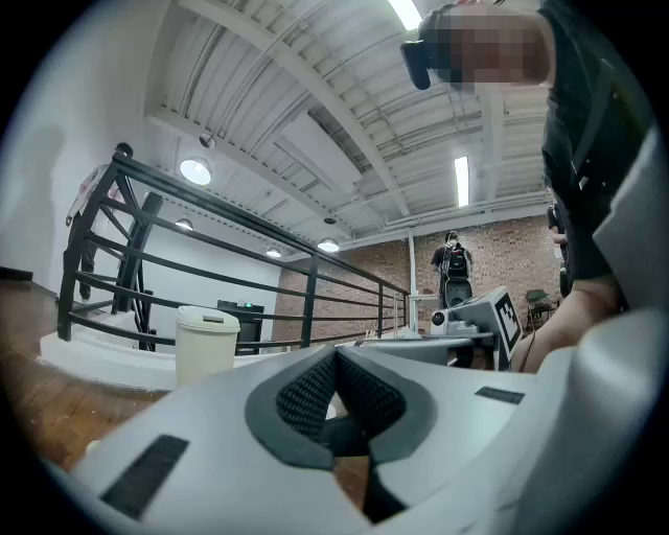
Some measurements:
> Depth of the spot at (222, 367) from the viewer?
roughly 51.5 centimetres
